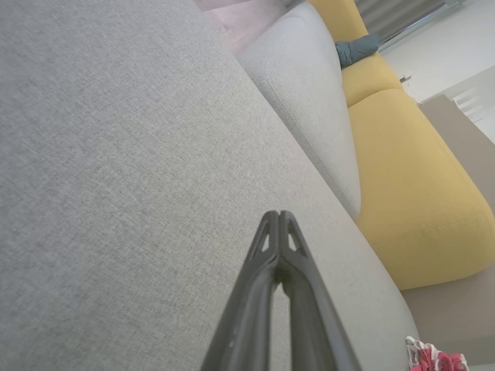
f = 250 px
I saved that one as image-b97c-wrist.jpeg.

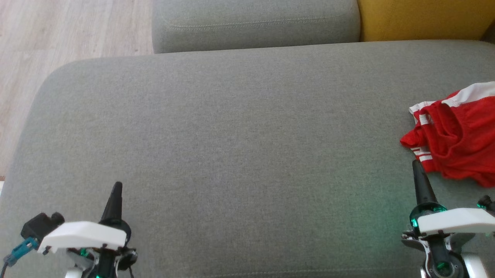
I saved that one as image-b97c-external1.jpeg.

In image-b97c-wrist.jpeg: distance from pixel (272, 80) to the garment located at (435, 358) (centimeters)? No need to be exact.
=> 66
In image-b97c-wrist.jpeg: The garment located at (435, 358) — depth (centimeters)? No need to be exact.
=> 40
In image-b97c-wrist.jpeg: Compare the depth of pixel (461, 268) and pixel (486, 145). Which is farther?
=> pixel (486, 145)
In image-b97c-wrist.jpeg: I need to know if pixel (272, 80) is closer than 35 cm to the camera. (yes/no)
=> no
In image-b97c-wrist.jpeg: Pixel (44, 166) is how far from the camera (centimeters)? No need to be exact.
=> 14
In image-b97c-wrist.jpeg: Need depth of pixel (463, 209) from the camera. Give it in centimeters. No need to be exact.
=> 63
